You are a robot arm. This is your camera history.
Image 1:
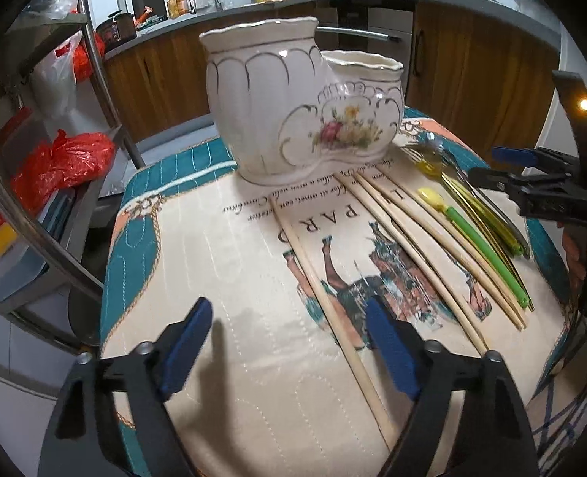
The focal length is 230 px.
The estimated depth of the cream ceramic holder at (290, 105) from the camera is 13.2cm.
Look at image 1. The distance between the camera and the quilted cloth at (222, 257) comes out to 15.3cm.
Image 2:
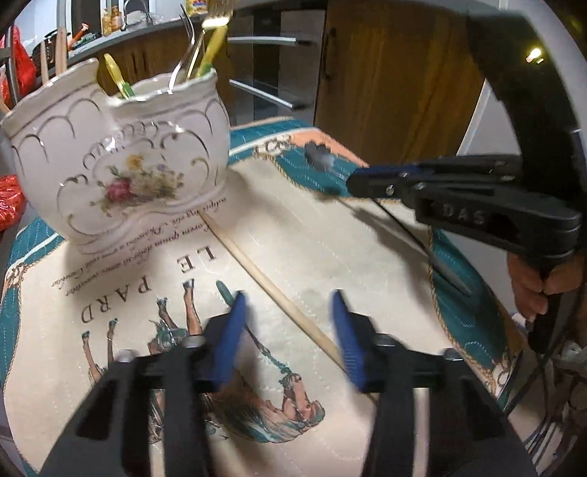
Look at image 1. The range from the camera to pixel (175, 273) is 14.6cm.
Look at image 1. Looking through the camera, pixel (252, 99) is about 12.5cm away.
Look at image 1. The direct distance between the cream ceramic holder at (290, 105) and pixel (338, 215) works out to 8.6cm.
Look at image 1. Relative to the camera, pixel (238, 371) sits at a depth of 10.8cm.
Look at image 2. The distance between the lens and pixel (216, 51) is 11.2cm.
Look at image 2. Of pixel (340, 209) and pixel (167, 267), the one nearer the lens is pixel (167, 267).
